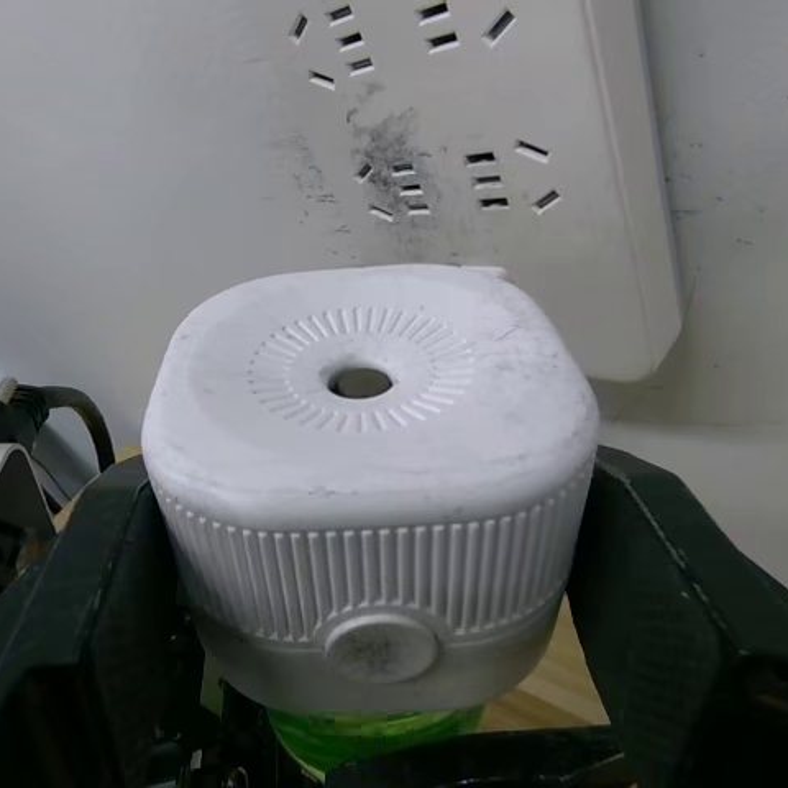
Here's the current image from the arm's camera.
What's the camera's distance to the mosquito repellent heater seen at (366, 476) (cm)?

Estimated at 6.7 centimeters.

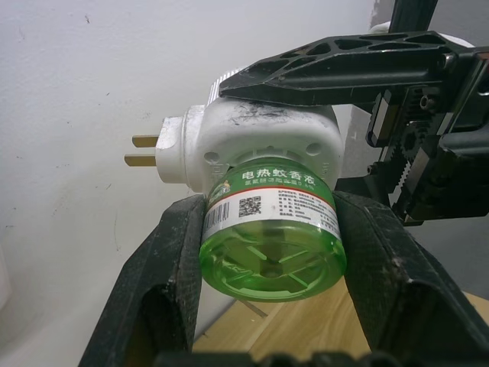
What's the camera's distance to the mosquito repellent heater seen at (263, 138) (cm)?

Estimated at 9.1 centimeters.

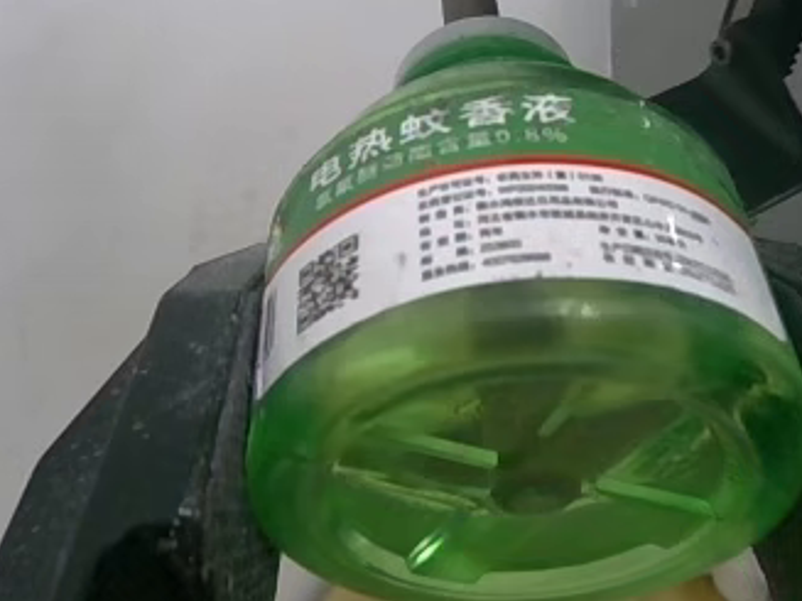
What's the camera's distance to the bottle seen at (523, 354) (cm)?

Estimated at 6.0 centimeters.

